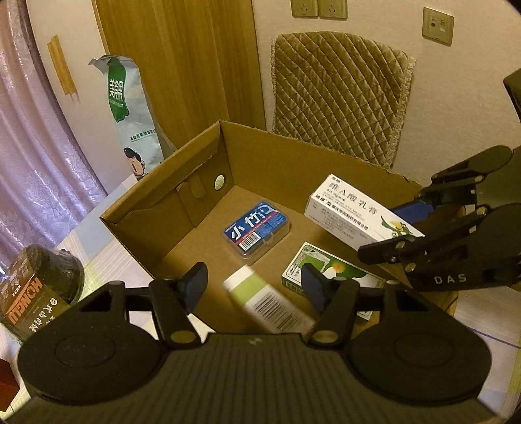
**Question:** Does hugging the right side of the frame give more or less clearance from the green cartoon bird than hugging the left side? Answer in JSON.
**Answer:** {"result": "less"}

**Question:** Suppose this picture is shown in a mirrored, selfie-style preview. Does the barcode appear on the right or left side of the green cartoon bird? Answer in JSON.
**Answer:** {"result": "right"}

